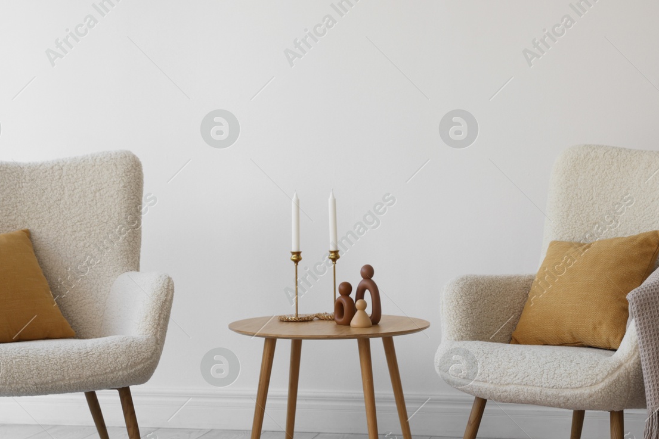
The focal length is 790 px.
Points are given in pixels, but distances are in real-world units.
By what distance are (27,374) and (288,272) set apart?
1.10 metres

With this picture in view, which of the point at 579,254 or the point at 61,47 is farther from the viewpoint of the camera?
the point at 61,47

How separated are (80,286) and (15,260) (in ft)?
0.69

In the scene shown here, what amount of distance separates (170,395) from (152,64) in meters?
1.22

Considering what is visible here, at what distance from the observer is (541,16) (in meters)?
2.64

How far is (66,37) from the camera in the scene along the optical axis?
302 cm

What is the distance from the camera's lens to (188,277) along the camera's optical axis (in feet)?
9.59

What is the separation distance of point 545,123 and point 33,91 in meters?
1.89

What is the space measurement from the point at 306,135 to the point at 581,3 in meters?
1.02

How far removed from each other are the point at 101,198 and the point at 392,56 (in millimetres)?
1089

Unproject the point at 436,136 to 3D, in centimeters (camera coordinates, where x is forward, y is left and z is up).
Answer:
(272, -37, 28)

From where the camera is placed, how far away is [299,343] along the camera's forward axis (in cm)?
245

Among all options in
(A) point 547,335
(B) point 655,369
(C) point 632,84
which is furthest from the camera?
(C) point 632,84

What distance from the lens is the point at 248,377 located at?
287cm

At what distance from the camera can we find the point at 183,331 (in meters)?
2.92

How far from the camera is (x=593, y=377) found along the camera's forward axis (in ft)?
5.44

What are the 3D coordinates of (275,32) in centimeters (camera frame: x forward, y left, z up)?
(286, 19, 67)

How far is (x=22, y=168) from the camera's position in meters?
2.53

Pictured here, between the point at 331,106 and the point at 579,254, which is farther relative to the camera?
the point at 331,106

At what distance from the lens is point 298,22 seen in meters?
2.84

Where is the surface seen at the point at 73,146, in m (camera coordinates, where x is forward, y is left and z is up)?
(3.01, 0.96, 0.27)

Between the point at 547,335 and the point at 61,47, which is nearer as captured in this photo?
the point at 547,335

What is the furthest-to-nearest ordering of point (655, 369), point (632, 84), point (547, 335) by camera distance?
point (632, 84) → point (547, 335) → point (655, 369)
